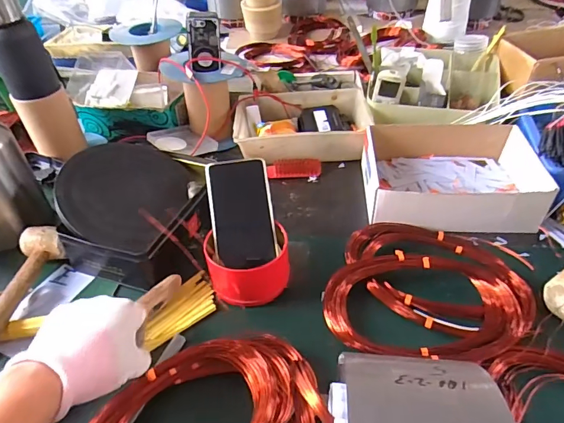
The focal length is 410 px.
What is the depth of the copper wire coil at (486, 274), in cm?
51.7
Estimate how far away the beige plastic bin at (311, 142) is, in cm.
78.7
